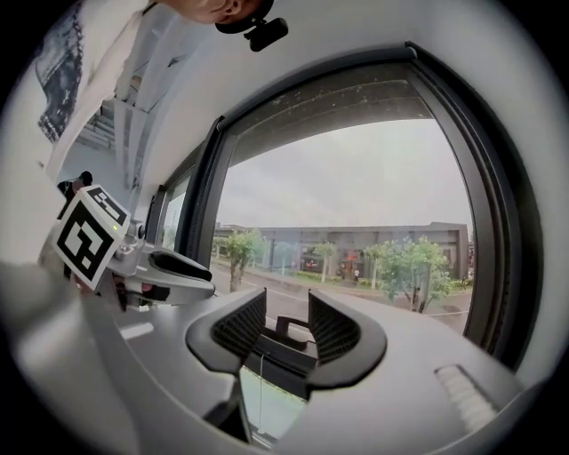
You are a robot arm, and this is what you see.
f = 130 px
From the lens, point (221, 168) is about 51.8 cm away.
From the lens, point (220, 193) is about 51.0 cm away.
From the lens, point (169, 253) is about 15.1 cm away.
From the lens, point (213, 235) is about 48.8 cm away.
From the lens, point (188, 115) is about 51.1 cm away.
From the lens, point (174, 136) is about 64.7 cm away.
